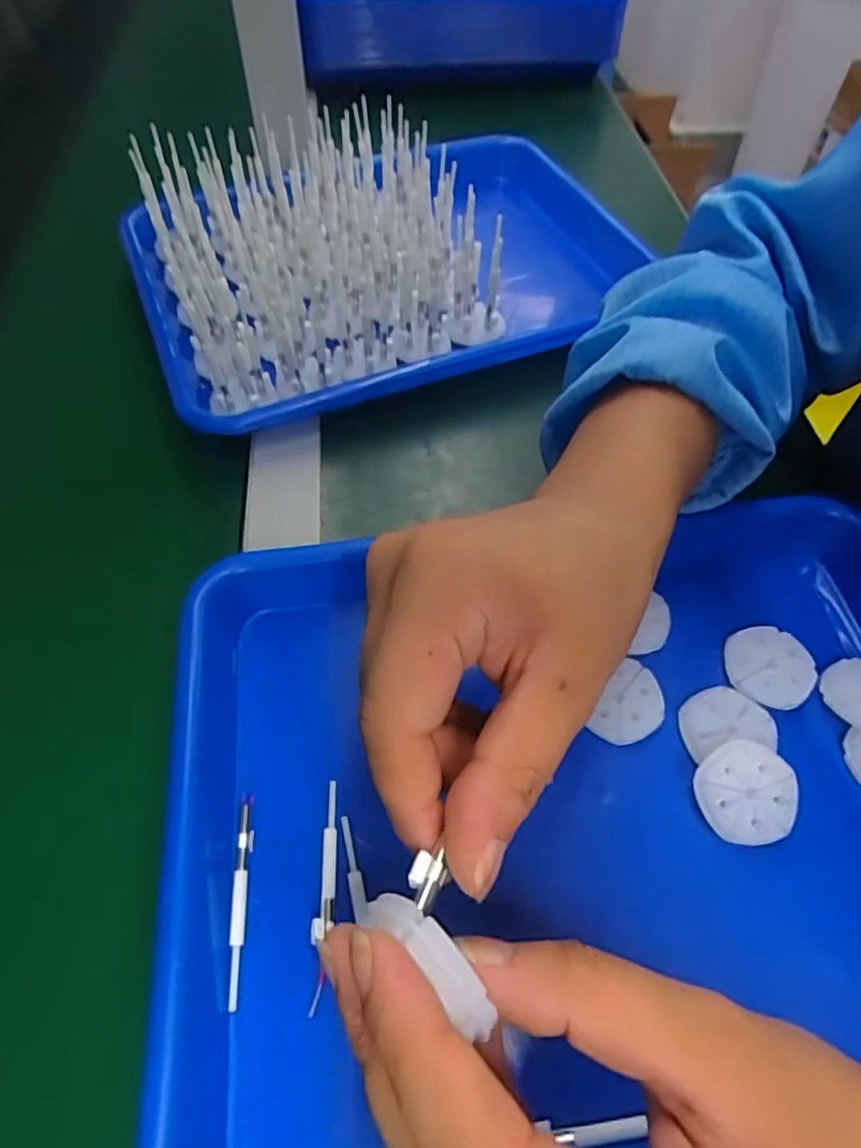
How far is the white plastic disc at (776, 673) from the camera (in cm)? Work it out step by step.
Edge pixels: (725, 669), (816, 669)
Real size: about 4.1 cm
Size in pixels = 816 - 725 = 91 px
Focal length: about 630 px
Depth = focal length * real size / size in pixels = 630 * 4.1 / 91 = 28.4 cm
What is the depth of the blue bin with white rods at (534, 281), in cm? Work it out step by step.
Edge pixels: (166, 388), (652, 253)
Real size: about 33.1 cm
Size in pixels = sqrt((652 - 166)^2 + (388 - 253)^2) = 504 px
Depth = focal length * real size / size in pixels = 630 * 33.1 / 504 = 41.4 cm
